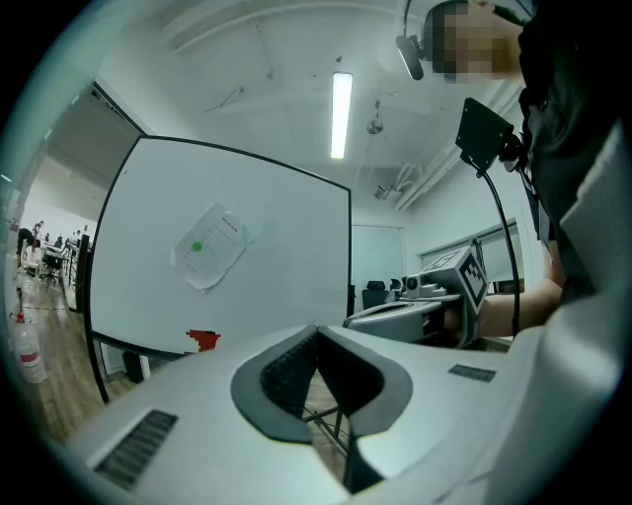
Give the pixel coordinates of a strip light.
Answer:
(341, 113)

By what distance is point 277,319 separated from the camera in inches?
21.54

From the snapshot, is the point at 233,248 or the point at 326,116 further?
the point at 326,116

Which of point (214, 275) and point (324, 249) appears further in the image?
point (324, 249)

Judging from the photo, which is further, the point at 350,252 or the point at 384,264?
the point at 384,264

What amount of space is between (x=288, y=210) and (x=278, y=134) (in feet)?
9.18

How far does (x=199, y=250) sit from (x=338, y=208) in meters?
0.66

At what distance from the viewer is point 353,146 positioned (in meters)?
2.43

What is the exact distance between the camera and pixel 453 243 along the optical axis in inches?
88.43

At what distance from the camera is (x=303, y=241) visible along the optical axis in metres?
0.64

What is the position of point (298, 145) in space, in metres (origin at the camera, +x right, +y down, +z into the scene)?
(-0.336, -2.187, 2.652)

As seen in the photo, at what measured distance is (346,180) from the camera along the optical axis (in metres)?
3.36

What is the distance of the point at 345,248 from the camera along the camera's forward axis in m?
0.75

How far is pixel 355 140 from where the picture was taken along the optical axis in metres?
2.29

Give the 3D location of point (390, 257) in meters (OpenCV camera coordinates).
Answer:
(1.765, 0.133, 3.274)

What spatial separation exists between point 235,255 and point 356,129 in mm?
2815

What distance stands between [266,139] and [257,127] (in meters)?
0.32

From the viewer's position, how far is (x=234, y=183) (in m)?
0.53
